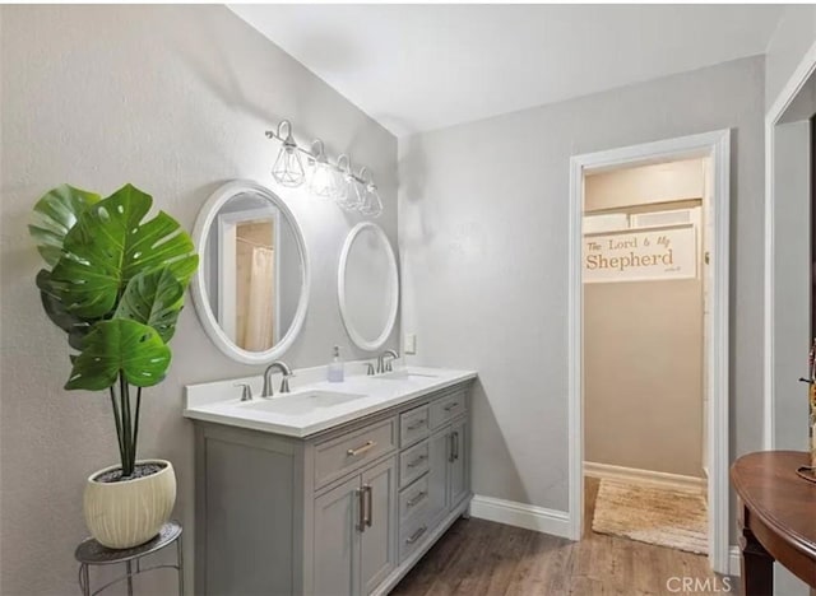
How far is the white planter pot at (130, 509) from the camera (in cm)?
118.9
